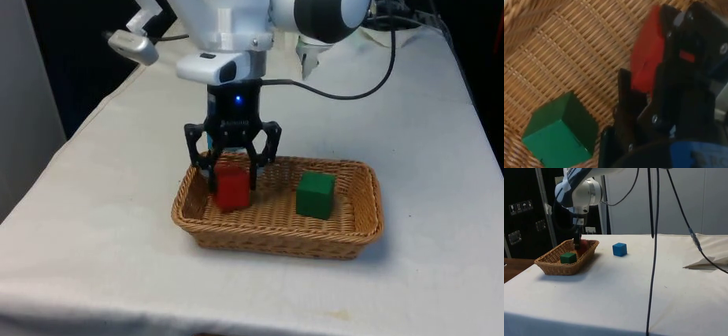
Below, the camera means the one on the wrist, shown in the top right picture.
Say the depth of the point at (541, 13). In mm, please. Around 284 mm.
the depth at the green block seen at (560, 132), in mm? Roughly 295 mm from the viewpoint.
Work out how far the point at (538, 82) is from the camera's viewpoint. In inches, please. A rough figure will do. 13 in.
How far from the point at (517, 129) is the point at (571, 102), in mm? Roughly 90 mm.
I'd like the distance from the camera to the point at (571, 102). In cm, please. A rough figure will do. Estimated at 32 cm.
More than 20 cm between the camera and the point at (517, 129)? Yes.
